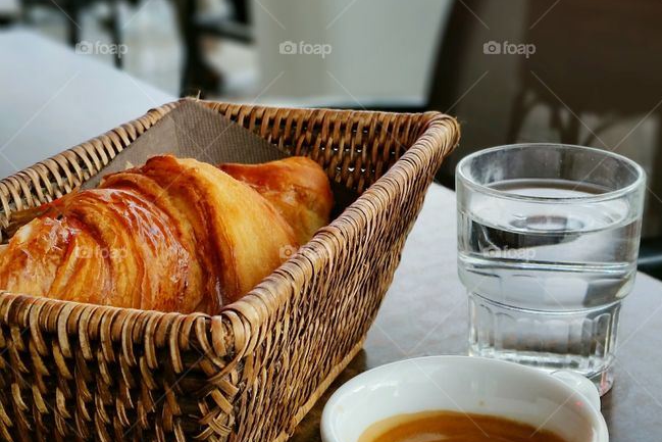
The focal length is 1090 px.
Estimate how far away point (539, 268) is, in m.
0.622
